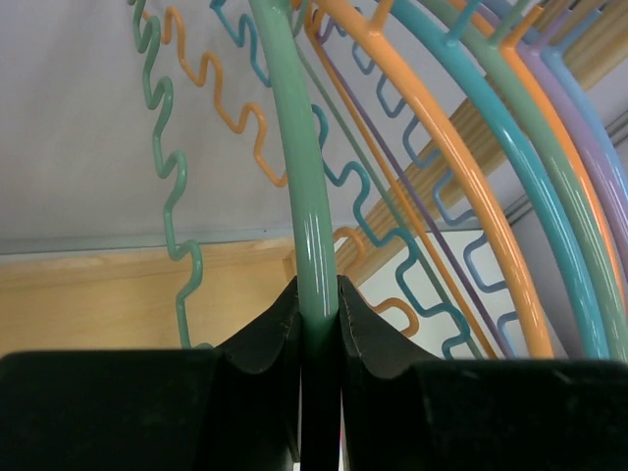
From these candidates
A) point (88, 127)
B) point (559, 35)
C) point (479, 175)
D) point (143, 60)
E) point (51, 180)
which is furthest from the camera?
point (51, 180)

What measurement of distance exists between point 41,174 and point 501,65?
0.500 meters

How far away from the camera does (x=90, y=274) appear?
52.2 cm

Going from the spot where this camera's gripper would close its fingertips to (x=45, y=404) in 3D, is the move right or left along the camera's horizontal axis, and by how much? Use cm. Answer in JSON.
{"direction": "left", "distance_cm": 2.4}

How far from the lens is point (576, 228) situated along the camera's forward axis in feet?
0.482

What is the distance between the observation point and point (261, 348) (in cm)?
8.1

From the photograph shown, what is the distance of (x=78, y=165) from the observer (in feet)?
1.487

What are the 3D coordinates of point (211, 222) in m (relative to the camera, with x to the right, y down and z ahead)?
(-0.176, -0.023, 0.627)

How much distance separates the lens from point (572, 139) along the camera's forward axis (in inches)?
6.42

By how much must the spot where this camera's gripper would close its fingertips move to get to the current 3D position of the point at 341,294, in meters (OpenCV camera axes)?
(0.006, -0.001, -0.027)

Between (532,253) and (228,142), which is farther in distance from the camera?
(532,253)

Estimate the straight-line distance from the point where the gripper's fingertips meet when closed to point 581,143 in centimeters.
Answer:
12.7

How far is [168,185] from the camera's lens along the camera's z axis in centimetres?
52.6

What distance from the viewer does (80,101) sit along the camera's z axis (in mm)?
383

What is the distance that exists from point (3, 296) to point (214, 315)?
0.268 meters

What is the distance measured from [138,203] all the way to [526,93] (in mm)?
514

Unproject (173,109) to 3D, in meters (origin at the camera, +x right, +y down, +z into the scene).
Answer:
(-0.161, -0.139, 0.419)

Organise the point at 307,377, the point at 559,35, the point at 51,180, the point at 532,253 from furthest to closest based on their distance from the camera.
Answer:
1. the point at 532,253
2. the point at 51,180
3. the point at 559,35
4. the point at 307,377

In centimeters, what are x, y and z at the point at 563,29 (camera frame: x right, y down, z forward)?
(11.0, -9.3, 17.0)

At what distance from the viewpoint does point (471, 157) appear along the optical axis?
0.463 ft

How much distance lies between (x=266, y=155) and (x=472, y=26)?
386 millimetres

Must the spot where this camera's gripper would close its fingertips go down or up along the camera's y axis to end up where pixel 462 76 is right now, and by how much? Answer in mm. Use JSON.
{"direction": "up", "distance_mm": 83}

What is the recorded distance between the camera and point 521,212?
2.819 ft

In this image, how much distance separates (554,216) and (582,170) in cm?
3.2

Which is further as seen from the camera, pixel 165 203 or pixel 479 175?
pixel 165 203

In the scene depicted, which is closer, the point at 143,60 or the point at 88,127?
the point at 143,60

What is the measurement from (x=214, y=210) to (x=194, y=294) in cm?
13.3
